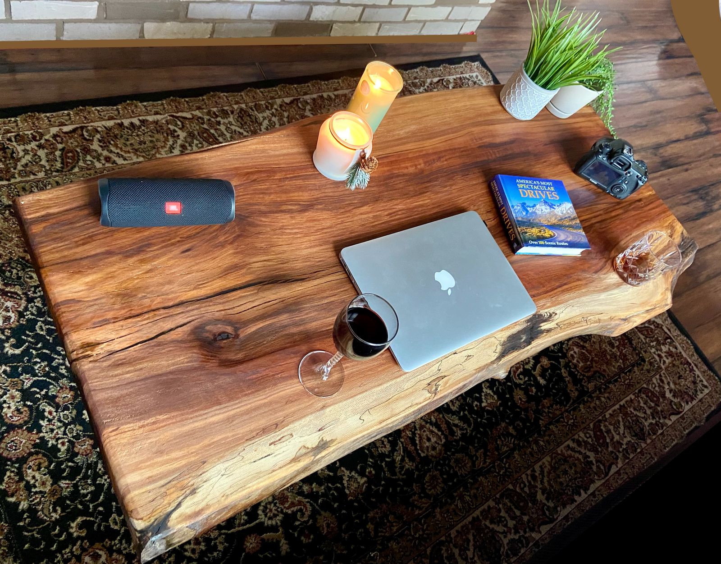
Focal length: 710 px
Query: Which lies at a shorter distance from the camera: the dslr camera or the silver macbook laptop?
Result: The closer one is the silver macbook laptop.
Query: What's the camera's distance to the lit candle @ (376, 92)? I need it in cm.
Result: Approximately 135 centimetres.
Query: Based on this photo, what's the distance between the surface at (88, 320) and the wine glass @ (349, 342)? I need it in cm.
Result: Straight line: 40 centimetres.
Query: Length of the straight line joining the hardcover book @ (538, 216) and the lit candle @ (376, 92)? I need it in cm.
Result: About 41 centimetres.
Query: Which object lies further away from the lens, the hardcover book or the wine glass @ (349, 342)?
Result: That's the hardcover book.
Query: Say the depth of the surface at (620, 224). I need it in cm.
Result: 157 centimetres or so.
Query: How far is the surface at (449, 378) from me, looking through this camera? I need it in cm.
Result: Its depth is about 126 centimetres.
